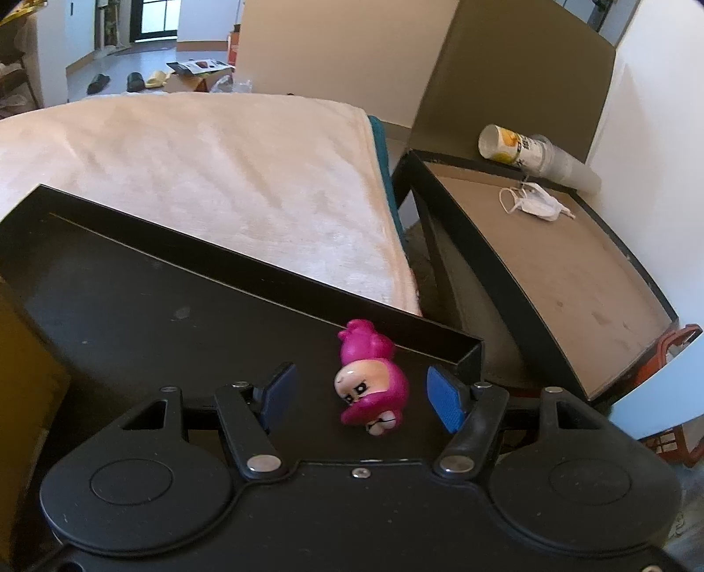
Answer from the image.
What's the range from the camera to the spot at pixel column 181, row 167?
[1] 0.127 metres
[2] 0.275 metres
2
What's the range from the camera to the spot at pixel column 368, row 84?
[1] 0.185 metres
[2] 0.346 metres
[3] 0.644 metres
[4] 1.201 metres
4
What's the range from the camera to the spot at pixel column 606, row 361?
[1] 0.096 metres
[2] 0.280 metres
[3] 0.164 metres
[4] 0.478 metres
2
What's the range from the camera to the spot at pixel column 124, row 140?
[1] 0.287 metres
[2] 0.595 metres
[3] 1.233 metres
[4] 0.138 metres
1
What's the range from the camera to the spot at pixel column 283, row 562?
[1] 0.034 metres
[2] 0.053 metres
1
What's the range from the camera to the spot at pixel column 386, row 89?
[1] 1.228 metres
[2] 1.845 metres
1
